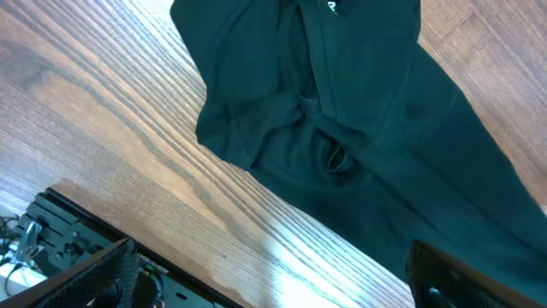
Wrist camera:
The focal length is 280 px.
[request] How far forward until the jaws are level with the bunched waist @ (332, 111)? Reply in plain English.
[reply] The gripper's remaining advance to be level with the bunched waist @ (332, 111) is 187 mm.
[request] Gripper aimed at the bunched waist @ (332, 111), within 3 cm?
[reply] no
